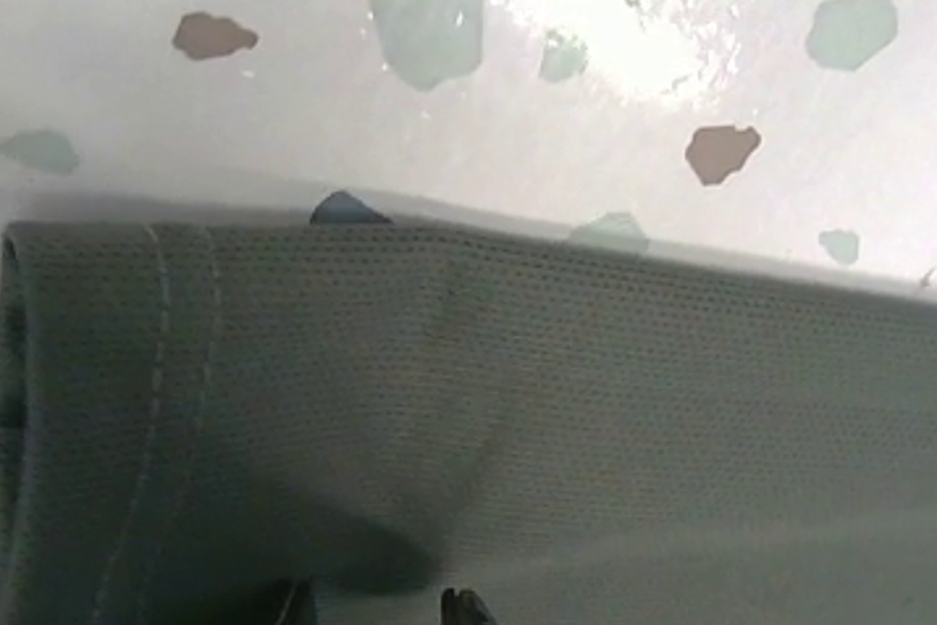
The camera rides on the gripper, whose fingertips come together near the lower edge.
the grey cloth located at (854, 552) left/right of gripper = right
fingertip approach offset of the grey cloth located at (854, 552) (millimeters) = 28
